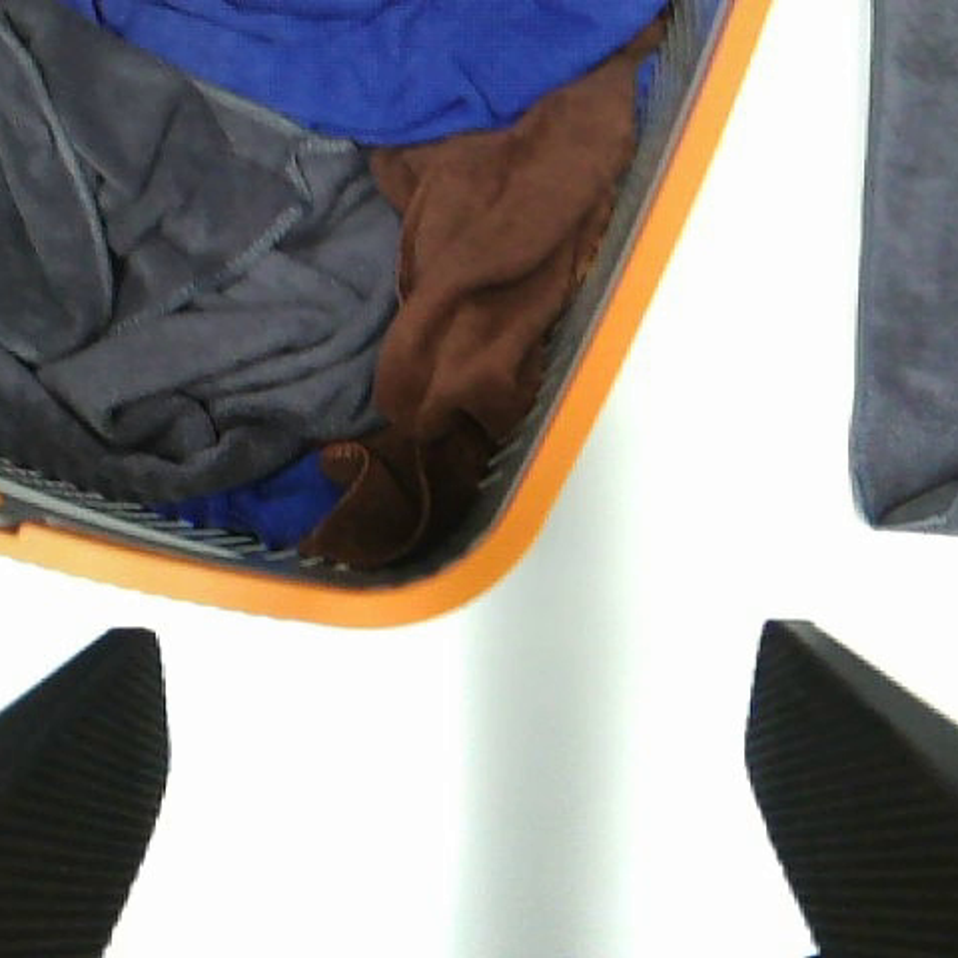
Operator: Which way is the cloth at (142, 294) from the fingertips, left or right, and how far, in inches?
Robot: left 4.5 inches
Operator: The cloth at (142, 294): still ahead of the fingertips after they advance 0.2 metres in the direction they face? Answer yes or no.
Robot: yes
